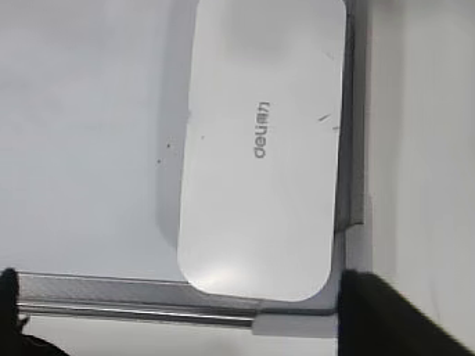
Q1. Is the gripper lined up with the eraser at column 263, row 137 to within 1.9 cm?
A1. nope

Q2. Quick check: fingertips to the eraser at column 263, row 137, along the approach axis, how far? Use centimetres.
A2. 14.8 cm

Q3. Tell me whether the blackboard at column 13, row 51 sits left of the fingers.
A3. yep

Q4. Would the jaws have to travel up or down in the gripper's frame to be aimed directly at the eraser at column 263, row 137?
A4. down

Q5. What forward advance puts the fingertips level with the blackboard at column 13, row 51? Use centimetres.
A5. 21.4 cm

